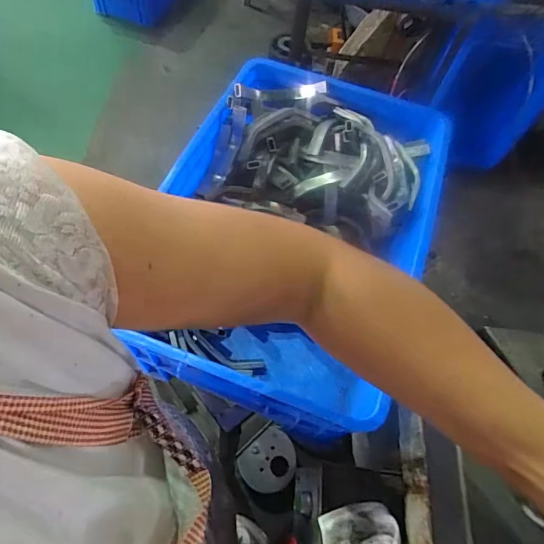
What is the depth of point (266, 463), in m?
1.105
